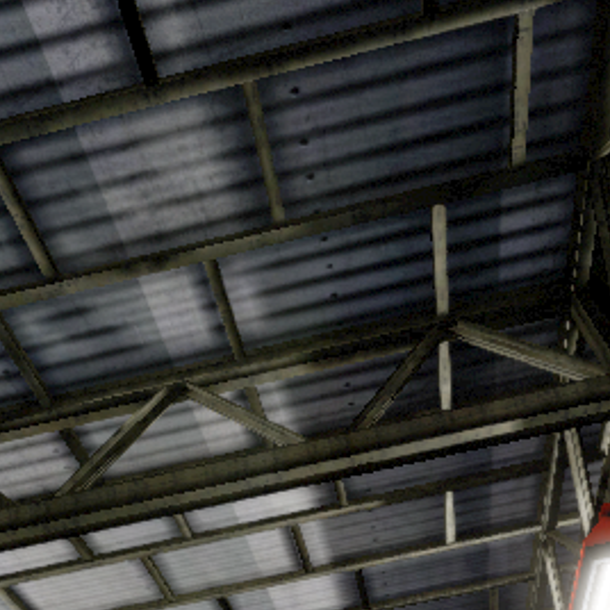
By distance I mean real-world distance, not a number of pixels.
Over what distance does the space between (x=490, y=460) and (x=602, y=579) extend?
1.52 meters

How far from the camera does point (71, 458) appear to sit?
18.3 ft

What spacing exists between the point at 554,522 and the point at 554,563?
0.45m

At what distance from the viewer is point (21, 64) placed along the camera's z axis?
3945 mm

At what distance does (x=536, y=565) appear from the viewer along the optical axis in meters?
7.32

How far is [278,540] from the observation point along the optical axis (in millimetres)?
6569

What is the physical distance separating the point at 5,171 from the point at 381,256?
2.26 metres

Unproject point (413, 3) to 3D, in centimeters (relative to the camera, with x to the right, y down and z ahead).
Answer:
(53, -142, 406)

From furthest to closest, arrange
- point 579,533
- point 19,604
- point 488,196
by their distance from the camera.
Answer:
point 579,533
point 19,604
point 488,196

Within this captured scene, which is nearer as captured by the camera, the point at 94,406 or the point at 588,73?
the point at 588,73

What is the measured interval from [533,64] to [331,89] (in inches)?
43.2

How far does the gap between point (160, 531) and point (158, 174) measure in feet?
11.0

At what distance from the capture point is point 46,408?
5.12 meters

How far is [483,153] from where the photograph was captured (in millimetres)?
4581

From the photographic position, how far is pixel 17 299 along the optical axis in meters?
4.60

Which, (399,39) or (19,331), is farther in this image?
(19,331)

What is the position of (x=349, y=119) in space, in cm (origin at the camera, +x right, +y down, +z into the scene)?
(24, -96, 435)

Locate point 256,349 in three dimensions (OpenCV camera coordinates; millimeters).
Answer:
(-344, 347, 5186)

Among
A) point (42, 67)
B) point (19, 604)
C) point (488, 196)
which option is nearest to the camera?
point (42, 67)

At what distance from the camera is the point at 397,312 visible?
17.0 feet

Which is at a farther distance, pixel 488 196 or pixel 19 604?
pixel 19 604

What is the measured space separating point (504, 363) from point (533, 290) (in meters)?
0.67

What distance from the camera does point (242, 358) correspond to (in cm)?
513
